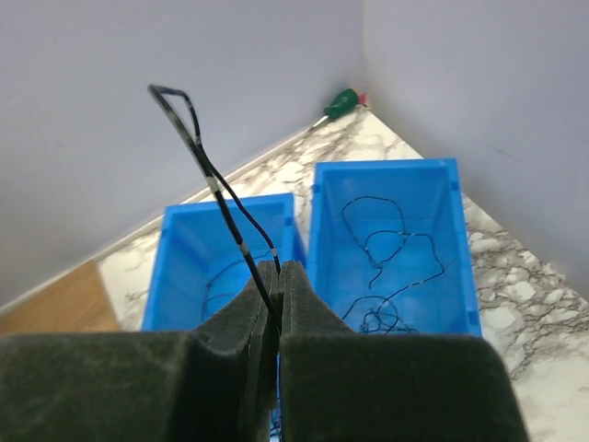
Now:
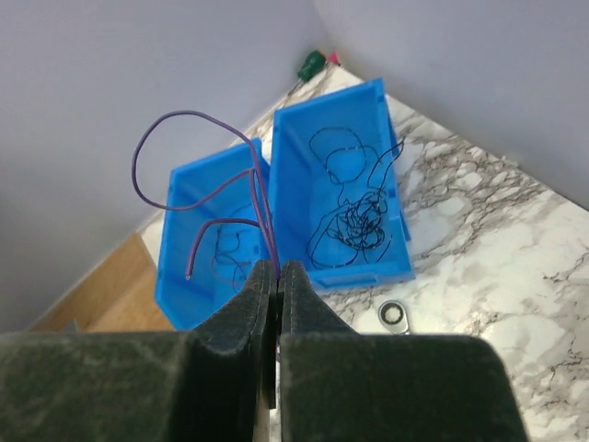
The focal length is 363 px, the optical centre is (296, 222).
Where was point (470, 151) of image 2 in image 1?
[522, 255]
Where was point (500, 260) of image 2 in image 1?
[556, 398]
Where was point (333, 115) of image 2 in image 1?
[384, 184]
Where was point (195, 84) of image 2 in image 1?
[210, 99]
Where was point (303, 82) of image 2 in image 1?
[328, 120]
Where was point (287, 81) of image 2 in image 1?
[310, 115]
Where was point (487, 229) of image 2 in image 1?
[541, 356]
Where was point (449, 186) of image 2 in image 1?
[498, 292]
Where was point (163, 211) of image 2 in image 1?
[133, 239]
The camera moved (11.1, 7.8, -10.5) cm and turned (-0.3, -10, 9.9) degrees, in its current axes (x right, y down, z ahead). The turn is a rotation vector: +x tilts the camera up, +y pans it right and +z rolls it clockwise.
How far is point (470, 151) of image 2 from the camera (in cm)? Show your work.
Match in image 1: (522, 255)
Lens distortion: small
Corrected for the turn = (522, 255) rotated by (0.3, 10, -9.9) degrees = (624, 207)
Shift in x = 624 - 470 = 154 px
Pixels from centre = 624 - 296 = 328 px
Depth = (focal length × move right - pixels from centre × move ahead) / shift = (363 × 11.1 - 328 × (-10.5)) / 154 = (4029.3 - (-3444)) / 154 = 7473.3 / 154 = 48.5 cm
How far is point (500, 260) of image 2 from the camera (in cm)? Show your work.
Match in image 1: (556, 398)
Lens distortion: small
Corrected for the turn = (556, 398) rotated by (0.3, 10, -9.9) degrees = (699, 364)
Shift in x = 699 - 500 = 199 px
Pixels from centre = 699 - 296 = 403 px
Depth = (focal length × move right - pixels from centre × move ahead) / shift = (363 × 11.1 - 403 × (-10.5)) / 199 = (4029.3 - (-4231.5)) / 199 = 8260.8 / 199 = 41.5 cm
